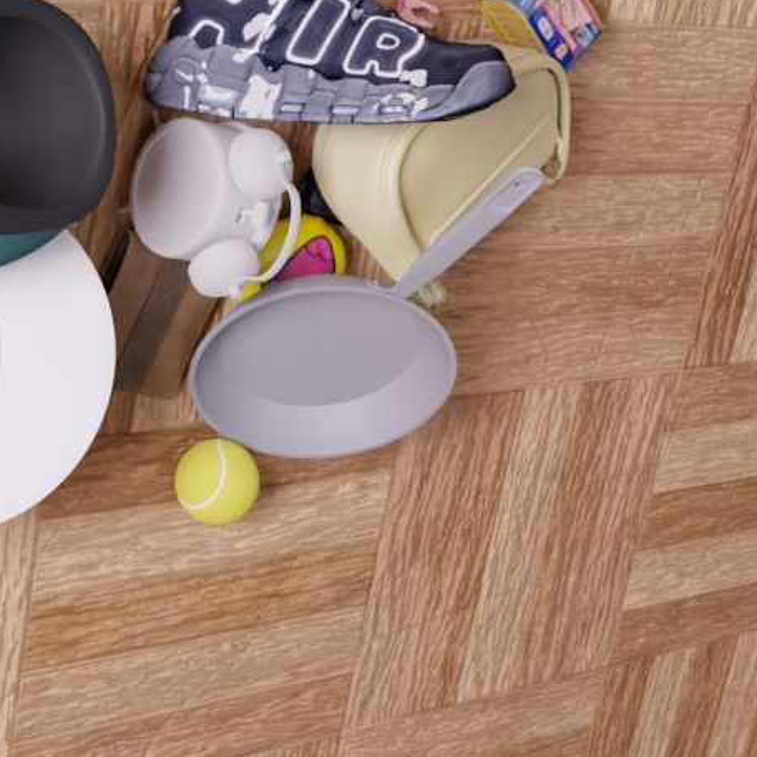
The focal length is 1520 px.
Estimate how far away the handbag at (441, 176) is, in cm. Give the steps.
Opposite edges: (323, 200), (570, 87)
True span ~ 20.6 cm
Span in pixels = sqrt((570 - 323)**2 + (200 - 87)**2) = 272 px
Depth = focal length * true span / span in pixels = 1520 * 20.6 / 272 = 115.1 cm
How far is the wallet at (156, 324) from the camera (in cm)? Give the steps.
Opposite edges: (135, 233), (135, 394)
True span ~ 11.8 cm
Span in pixels = 394 - 233 = 161 px
Depth = focal length * true span / span in pixels = 1520 * 11.8 / 161 = 111.4 cm
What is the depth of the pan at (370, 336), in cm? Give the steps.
Opposite edges: (200, 343), (544, 180)
True span ~ 27.5 cm
Span in pixels = sqrt((544 - 200)**2 + (343 - 180)**2) = 381 px
Depth = focal length * true span / span in pixels = 1520 * 27.5 / 381 = 109.7 cm
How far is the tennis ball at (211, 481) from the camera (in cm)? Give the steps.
Opposite edges: (217, 437), (217, 525)
True span ~ 6.8 cm
Span in pixels = 525 - 437 = 88 px
Depth = focal length * true span / span in pixels = 1520 * 6.8 / 88 = 117.5 cm
